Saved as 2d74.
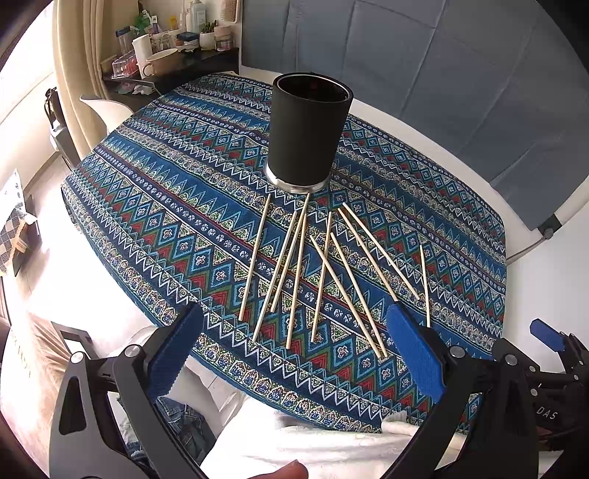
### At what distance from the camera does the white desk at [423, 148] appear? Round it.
It's about 53 cm away.

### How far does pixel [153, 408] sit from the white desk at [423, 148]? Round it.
My estimate is 71 cm.

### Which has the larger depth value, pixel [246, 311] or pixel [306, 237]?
My answer is pixel [306, 237].

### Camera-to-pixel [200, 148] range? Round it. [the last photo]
Around 39 cm.

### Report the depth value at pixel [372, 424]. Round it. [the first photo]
Roughly 21 cm.

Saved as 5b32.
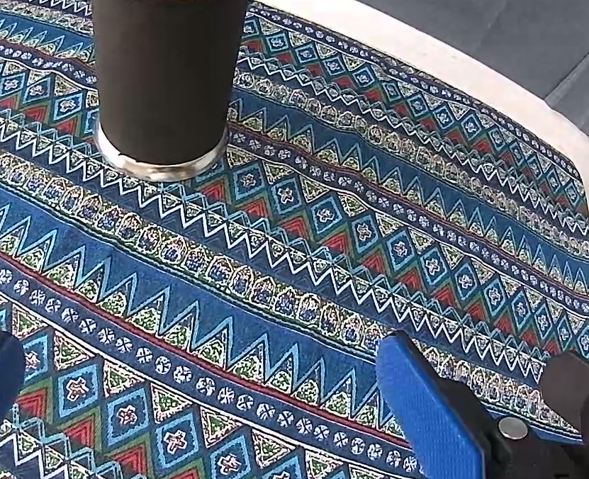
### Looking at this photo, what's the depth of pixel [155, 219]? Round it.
Pixel [155, 219] sits about 32 cm away.

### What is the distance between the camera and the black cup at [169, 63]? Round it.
It's about 25 cm away.

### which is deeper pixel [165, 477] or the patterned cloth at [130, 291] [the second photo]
I'd go with the patterned cloth at [130, 291].

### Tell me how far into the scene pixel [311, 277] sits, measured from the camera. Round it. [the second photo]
Somewhere near 34 cm.

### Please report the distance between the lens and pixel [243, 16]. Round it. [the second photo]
It's 26 cm away.

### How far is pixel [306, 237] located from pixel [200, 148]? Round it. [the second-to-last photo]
I'd say 28 cm.

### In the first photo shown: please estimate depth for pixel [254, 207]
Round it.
It's about 34 cm away.

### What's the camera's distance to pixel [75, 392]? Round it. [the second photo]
25 cm, roughly.

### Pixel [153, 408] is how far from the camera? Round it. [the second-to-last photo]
The camera is 4 cm from pixel [153, 408].

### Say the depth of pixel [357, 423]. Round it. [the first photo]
Looks like 21 cm.

